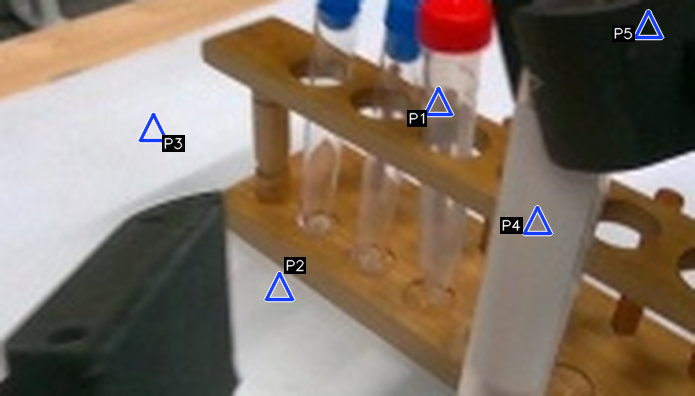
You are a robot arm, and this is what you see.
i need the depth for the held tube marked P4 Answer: 4.5 inches
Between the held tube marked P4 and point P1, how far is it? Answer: 4.9 inches
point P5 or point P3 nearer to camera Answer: Point P5
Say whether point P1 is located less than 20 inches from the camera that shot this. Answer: Yes
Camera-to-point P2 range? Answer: 12.6 inches
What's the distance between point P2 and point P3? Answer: 5.2 inches
